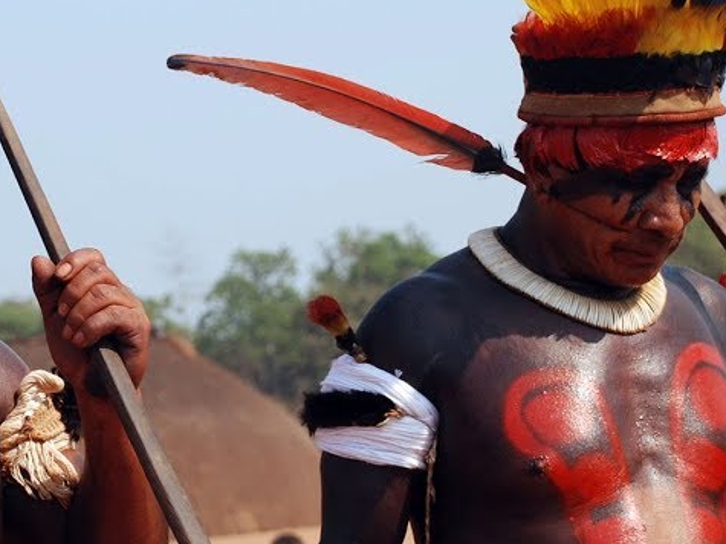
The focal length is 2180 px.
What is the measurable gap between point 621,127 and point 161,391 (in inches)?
908

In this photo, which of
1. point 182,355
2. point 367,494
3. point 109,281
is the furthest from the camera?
point 182,355

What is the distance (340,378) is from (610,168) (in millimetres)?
653

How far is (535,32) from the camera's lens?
173 inches

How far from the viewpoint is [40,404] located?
10.9 ft

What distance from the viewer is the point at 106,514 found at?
10.8 feet

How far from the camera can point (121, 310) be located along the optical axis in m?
3.16

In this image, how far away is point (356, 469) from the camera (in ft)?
13.6

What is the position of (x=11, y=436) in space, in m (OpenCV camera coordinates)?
(-0.54, 0.25, 3.31)

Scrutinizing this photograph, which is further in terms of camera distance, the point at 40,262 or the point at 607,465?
the point at 607,465

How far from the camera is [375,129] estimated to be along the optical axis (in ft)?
15.4

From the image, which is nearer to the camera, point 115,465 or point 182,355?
point 115,465

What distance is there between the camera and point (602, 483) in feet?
13.7

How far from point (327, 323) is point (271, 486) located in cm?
2279

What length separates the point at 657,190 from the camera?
4230 mm

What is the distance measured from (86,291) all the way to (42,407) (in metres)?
0.26

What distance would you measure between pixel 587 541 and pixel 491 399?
32cm

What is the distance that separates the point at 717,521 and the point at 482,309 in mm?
607

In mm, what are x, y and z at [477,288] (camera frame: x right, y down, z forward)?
(226, 32, 4378)

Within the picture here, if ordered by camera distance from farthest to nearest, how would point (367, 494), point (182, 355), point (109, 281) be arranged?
point (182, 355), point (367, 494), point (109, 281)

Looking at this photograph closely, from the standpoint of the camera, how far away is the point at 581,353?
4.31 metres

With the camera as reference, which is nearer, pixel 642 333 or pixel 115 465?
pixel 115 465

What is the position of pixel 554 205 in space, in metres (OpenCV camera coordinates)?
(0.37, -0.13, 4.35)
